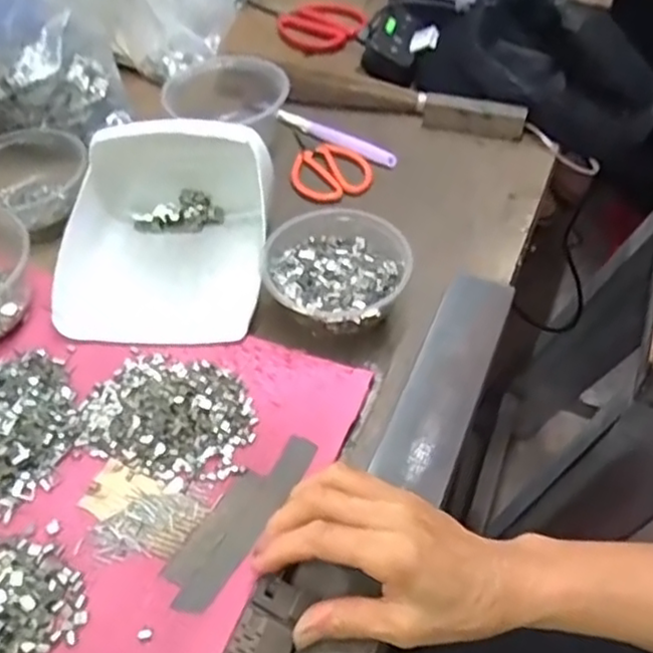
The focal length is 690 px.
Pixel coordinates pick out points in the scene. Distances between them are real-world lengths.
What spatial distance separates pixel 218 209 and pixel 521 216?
260 mm

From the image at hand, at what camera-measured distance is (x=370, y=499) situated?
1.237 feet

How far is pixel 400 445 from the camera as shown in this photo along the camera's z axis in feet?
1.48

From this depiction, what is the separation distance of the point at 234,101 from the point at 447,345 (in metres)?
0.37

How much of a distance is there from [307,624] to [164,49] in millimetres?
626

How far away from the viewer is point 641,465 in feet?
2.12

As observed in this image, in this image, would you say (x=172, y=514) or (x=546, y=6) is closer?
(x=172, y=514)

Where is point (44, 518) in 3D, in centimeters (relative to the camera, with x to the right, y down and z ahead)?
(-16.8, 11.5, 41.5)

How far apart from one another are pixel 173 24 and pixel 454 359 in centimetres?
51.2

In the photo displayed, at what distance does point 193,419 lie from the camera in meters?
0.45

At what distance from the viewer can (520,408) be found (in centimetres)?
120.2

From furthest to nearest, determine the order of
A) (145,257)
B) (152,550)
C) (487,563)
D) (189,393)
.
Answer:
(145,257) → (189,393) → (152,550) → (487,563)

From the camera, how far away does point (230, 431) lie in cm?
44.8

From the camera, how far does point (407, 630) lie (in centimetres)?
35.2

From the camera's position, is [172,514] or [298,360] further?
[298,360]

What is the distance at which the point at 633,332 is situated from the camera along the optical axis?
885mm

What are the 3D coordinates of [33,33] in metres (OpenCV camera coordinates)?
(-0.274, -0.274, 0.650)

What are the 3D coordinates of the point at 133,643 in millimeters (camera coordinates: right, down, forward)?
(-103, 168, 369)

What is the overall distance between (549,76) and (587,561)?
0.51 metres

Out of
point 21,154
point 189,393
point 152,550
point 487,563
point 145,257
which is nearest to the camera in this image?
point 487,563

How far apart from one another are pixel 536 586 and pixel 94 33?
0.65 m

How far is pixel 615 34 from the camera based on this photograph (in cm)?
67.3

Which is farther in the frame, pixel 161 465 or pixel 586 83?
pixel 586 83
